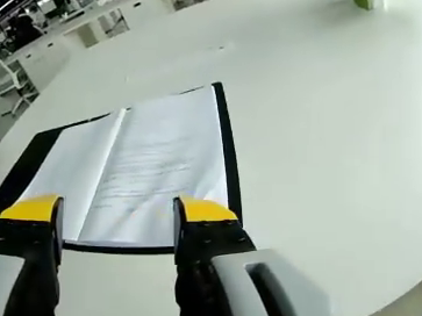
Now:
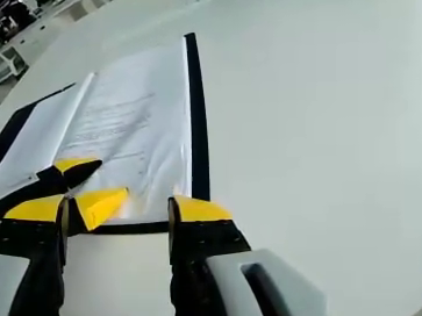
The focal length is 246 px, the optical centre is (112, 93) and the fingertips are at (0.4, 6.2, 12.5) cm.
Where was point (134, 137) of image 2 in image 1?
[177, 175]
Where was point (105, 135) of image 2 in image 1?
[147, 170]
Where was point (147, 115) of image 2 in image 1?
[186, 156]
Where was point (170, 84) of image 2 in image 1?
[204, 130]
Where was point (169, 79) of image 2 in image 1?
[203, 125]
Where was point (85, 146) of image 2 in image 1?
[128, 179]
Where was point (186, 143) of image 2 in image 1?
[222, 184]
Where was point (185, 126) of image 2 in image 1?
[220, 168]
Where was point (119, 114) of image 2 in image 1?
[159, 152]
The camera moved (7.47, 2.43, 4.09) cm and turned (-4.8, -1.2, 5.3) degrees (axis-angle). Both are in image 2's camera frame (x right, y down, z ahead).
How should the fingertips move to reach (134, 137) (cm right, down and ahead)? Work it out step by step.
In image 1: (177, 175)
Lens distortion: too large to triangulate
Depth: about 25.9 cm
Right of the camera = (x - centre x) * depth / focal length = (134 - 112) * 25.9 / 246 = 2.3 cm
Down from the camera = (y - centre y) * depth / focal length = (137 - 93) * 25.9 / 246 = 4.6 cm
From the fingertips = (right, down, depth) - fingertips = (2.3, 4.6, 25.9) - (0.4, 6.2, 12.5) = (1.9, -1.6, 13.4) cm
Between the fingers? no
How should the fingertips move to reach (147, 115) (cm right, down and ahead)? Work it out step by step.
In image 1: (186, 156)
Lens distortion: too large to triangulate
Depth: about 27.7 cm
Right of the camera = (x - centre x) * depth / focal length = (147 - 112) * 27.7 / 246 = 3.9 cm
Down from the camera = (y - centre y) * depth / focal length = (115 - 93) * 27.7 / 246 = 2.5 cm
From the fingertips = (right, down, depth) - fingertips = (3.9, 2.5, 27.7) - (0.4, 6.2, 12.5) = (3.5, -3.7, 15.2) cm
Between the fingers? no
